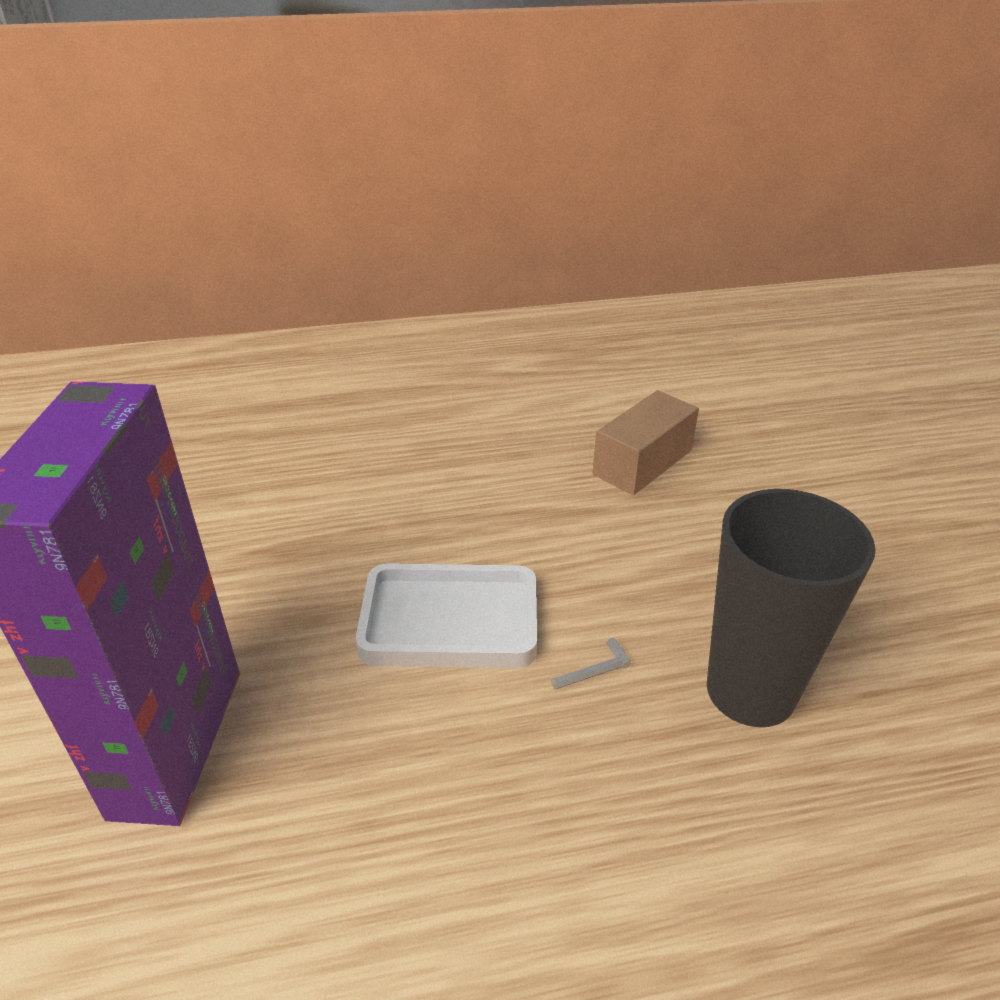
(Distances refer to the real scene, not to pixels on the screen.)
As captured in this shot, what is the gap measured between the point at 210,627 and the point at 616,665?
0.710 feet

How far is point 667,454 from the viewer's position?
1.980 feet

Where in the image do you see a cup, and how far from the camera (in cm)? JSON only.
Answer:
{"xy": [775, 609], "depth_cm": 37.7}

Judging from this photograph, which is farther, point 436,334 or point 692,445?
point 436,334

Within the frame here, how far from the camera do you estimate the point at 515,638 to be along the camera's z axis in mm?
484

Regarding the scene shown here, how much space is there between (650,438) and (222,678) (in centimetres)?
31.6

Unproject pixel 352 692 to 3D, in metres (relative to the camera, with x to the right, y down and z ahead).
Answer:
(-0.080, 0.105, 0.457)

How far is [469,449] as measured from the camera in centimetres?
63.5

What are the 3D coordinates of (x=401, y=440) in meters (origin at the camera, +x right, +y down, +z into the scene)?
(-0.076, -0.046, 0.644)

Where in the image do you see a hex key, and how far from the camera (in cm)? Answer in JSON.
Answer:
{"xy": [595, 668], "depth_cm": 46.3}

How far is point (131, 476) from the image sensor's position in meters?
0.33

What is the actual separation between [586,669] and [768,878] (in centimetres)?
13.6

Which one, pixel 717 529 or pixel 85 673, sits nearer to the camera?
pixel 85 673

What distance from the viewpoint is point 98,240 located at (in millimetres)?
808

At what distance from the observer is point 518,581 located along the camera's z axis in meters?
0.52

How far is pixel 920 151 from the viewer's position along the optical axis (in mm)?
929

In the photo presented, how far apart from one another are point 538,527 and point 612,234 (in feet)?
1.56

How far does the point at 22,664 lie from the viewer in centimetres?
32.6

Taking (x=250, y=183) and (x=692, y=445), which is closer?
(x=692, y=445)
